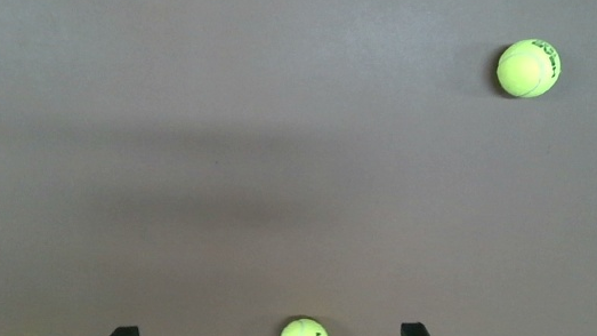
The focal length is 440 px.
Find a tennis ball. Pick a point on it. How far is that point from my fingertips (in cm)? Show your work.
Where the fingertips would meet: at (271, 330), depth ≈ 16.4 cm
Tennis ball: at (530, 68), depth ≈ 49.5 cm
Ahead = object depth - fingertip depth = 49.5 - 16.4 = 33.1 cm
Right of the fingertips ≈ 26.9 cm
Down from the fingertips ≈ -17.4 cm
Straight-line distance = √(ahead² + right² + down²) = √(33.1² + 26.9² + (-17.4)²) = 46.1 cm
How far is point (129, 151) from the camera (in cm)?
59.5
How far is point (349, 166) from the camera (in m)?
0.59
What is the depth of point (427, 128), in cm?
57.2
